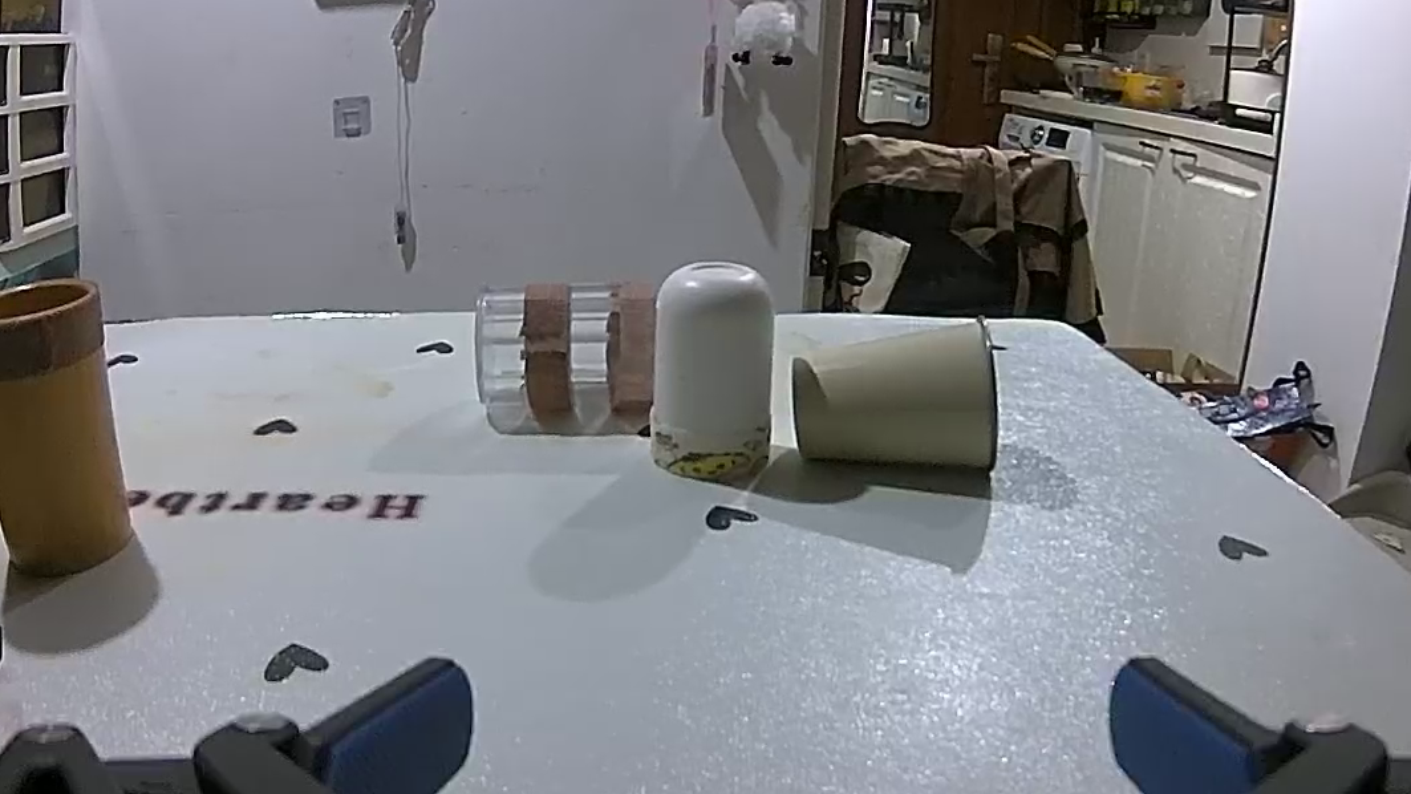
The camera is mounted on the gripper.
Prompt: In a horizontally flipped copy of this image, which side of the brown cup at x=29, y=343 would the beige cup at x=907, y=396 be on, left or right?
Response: left

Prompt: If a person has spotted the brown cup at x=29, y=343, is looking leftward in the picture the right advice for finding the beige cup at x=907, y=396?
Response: no

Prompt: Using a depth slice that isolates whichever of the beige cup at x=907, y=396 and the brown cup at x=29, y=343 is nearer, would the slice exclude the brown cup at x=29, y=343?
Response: no

